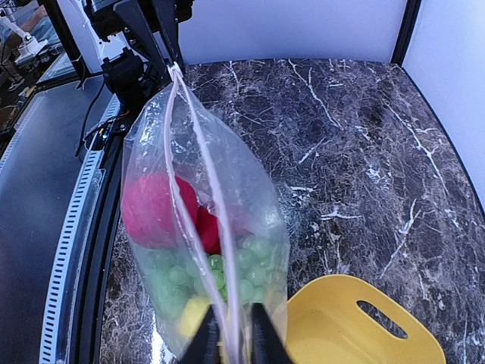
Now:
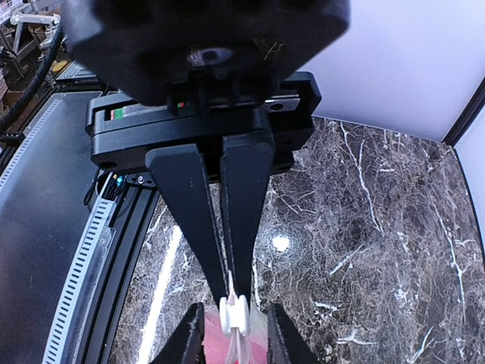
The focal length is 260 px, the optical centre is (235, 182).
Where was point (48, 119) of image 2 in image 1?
[35, 112]
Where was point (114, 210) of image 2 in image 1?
[103, 156]
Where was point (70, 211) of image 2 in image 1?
[63, 169]
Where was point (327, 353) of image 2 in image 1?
[315, 230]
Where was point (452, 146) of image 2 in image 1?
[399, 64]
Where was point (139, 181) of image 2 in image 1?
[122, 128]
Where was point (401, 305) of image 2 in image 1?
[376, 181]
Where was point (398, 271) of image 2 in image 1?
[364, 155]
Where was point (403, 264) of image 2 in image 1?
[368, 149]
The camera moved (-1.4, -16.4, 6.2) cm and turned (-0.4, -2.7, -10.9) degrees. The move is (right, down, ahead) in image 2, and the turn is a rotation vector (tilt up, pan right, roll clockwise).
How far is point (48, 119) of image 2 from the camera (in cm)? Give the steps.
Match in image 1: (35, 112)
Lens distortion: too large to triangulate
Depth by eye ~ 62.4 cm
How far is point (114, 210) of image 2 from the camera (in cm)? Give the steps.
Match in image 1: (103, 156)
Lens distortion: too large to triangulate
Depth by eye ~ 45.7 cm
